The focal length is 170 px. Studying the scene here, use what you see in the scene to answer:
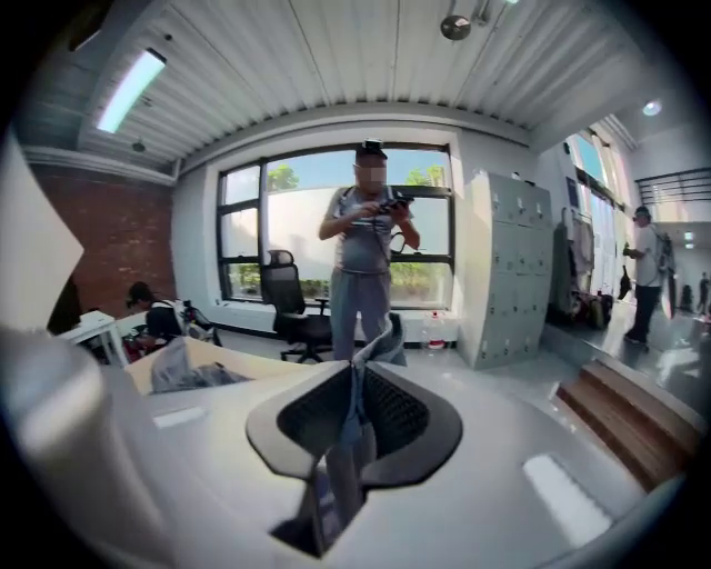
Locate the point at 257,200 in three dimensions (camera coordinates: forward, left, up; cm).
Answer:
(204.2, 149.7, 114.0)

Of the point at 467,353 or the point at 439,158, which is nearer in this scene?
the point at 467,353

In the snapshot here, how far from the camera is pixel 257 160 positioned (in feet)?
6.400

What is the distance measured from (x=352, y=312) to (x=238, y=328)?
2.131 metres

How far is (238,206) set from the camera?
2090mm

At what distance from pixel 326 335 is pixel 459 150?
2431mm

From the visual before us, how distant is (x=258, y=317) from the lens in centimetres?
203.2

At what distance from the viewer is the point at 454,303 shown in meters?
1.878

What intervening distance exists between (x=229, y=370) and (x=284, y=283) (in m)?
1.180

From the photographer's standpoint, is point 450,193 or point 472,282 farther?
point 450,193

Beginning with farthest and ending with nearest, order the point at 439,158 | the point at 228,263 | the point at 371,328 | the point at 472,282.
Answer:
the point at 228,263, the point at 439,158, the point at 472,282, the point at 371,328

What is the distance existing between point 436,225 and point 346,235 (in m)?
1.462

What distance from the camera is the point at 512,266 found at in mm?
1172

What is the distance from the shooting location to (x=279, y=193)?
2059 mm

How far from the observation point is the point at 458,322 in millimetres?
1700

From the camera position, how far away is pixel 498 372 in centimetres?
123.2

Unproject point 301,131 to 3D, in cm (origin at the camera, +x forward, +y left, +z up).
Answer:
(157.1, 72.7, 180.2)
